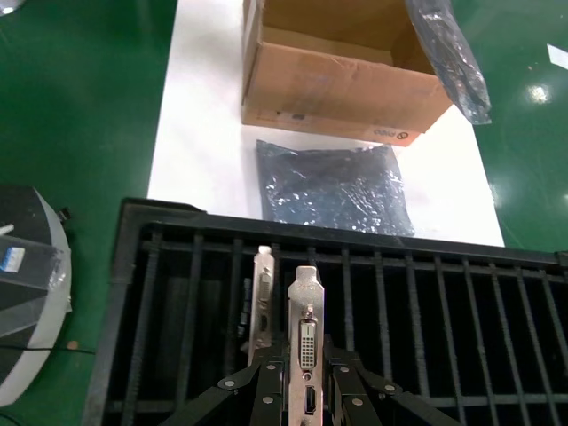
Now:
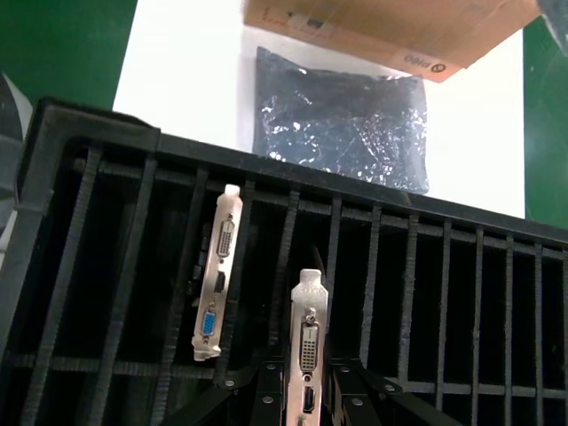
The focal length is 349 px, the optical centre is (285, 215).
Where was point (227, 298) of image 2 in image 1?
[271, 338]
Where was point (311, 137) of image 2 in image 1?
[310, 203]
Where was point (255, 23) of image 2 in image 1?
[251, 122]
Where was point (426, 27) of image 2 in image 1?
[386, 108]
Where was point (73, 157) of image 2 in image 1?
[142, 240]
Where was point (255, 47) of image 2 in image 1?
[253, 140]
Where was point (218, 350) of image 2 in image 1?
hidden
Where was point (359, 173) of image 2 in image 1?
[354, 227]
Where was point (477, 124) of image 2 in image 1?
[443, 175]
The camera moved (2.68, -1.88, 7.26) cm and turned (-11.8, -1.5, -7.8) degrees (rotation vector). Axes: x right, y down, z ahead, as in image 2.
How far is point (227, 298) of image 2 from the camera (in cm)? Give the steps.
Match in image 1: (271, 338)
Lens distortion: small
Without the rotation = (271, 338) rotated by (11.8, 1.5, 7.8) degrees = (270, 260)
Disparity in x = 270 - 227 = 43 px
Pixels from centre = 270 - 285 = -15 px
Depth = (focal length · move right - pixels from centre · move ahead) / disparity = (349 · 2.68 - (-15) · 7.26) / 43 = (935.32 - (-108.9)) / 43 = 1044.22 / 43 = 24.3 cm
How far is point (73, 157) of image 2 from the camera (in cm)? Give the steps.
Match in image 1: (142, 240)
Lens distortion: small
Without the rotation = (142, 240) rotated by (11.8, 1.5, 7.8) degrees = (154, 149)
Disparity in x = 154 - 73 = 81 px
Pixels from centre = 154 - 285 = -131 px
Depth = (focal length · move right - pixels from centre · move ahead) / disparity = (349 · 2.68 - (-131) · 7.26) / 81 = (935.32 - (-951.06)) / 81 = 1886.38 / 81 = 23.3 cm
